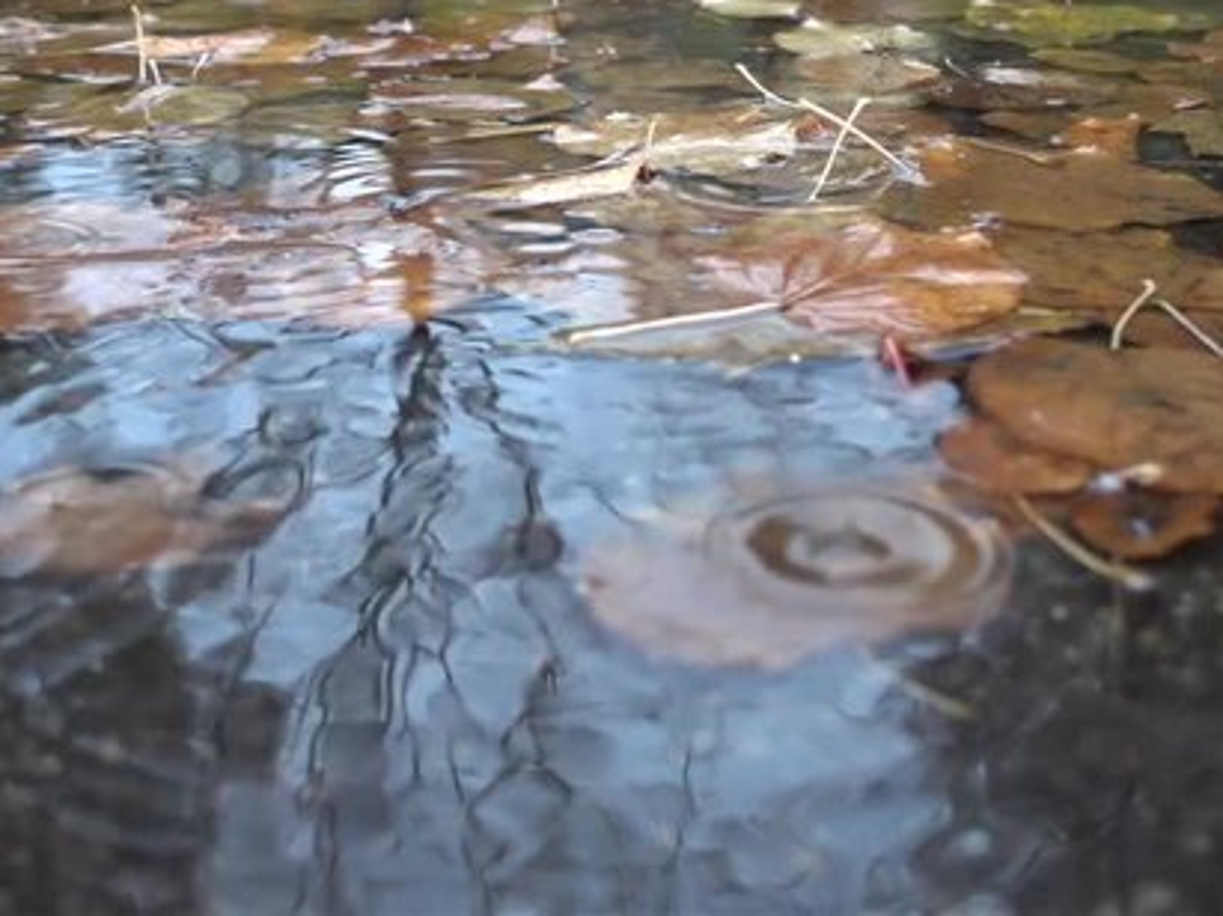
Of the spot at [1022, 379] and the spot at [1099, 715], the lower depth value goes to the spot at [1099, 715].
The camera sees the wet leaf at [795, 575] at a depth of 441 mm.
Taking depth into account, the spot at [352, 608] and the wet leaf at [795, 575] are 83 mm apart.
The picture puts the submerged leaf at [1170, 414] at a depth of 481 mm.
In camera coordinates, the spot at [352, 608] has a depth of 440 mm.
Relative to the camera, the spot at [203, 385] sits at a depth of 521 mm.
